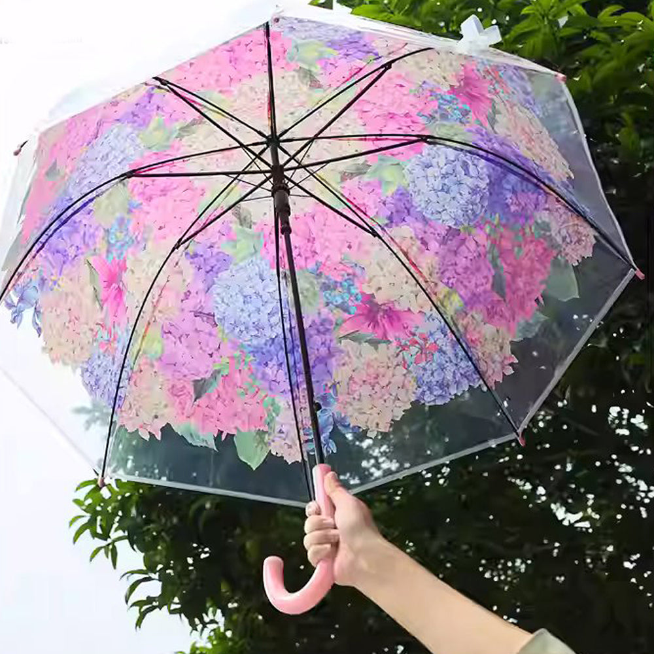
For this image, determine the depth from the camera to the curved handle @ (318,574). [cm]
117 cm
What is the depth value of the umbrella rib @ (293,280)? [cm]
136 cm
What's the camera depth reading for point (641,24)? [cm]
173 cm
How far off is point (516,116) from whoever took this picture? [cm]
136 cm
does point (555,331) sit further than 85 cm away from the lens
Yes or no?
yes
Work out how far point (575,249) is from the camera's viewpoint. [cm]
142 cm
